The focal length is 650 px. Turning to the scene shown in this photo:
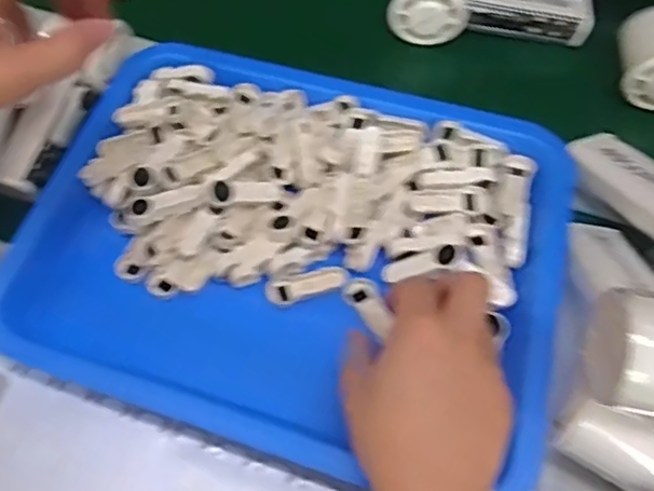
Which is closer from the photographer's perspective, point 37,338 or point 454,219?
point 37,338

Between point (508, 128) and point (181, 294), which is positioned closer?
point (181, 294)

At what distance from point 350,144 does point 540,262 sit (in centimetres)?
14.4

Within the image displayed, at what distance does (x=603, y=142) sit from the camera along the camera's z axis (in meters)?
0.463

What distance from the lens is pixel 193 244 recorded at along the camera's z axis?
427 millimetres

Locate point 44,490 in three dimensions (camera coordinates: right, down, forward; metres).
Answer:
(-0.161, 0.139, 0.369)

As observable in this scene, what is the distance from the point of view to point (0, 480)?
372 millimetres

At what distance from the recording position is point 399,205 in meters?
0.447

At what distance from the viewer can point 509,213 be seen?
1.468 ft

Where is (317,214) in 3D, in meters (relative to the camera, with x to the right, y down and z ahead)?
(-0.006, -0.021, 0.428)

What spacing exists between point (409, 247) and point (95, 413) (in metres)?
0.220

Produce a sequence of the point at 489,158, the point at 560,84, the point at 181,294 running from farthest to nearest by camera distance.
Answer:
the point at 560,84
the point at 489,158
the point at 181,294

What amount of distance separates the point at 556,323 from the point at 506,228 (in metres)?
0.075

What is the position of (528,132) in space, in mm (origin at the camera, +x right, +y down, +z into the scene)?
(139, -80, 466)

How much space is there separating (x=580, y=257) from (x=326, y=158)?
16.9cm

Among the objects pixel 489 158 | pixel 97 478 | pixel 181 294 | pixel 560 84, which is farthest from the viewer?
pixel 560 84

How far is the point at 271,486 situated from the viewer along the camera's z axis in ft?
1.222

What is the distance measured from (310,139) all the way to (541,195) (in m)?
0.158

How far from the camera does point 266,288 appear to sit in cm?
42.3

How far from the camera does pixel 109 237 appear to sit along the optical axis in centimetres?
43.6

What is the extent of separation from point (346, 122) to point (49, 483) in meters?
0.299

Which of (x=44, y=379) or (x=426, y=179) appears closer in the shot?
(x=44, y=379)

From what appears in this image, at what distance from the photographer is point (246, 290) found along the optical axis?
0.425 metres
